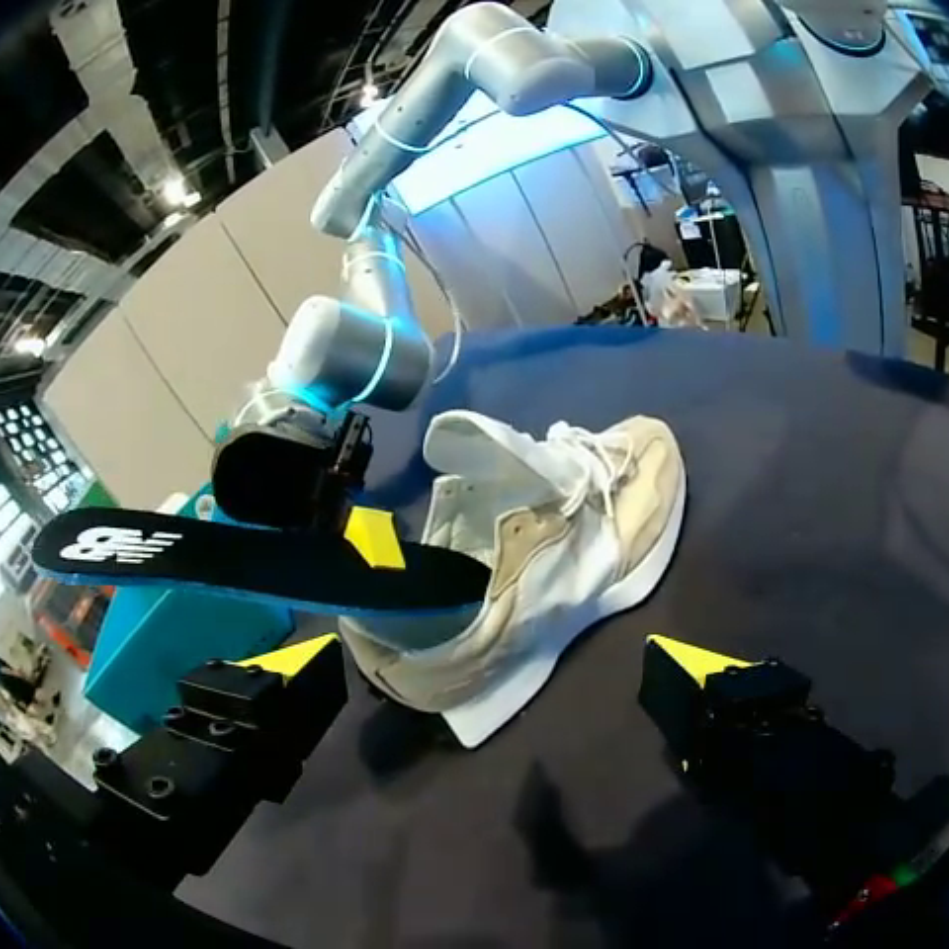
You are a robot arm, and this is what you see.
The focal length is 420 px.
Q1. What does the white tongue seen at (471, 445) measure lengthwise? In centimetres, please. Just the number.
A1. 8.8

Q2. Estimate the camera's range to the white tongue seen at (471, 445). In centimetres, please. Just the number.
A2. 23.8

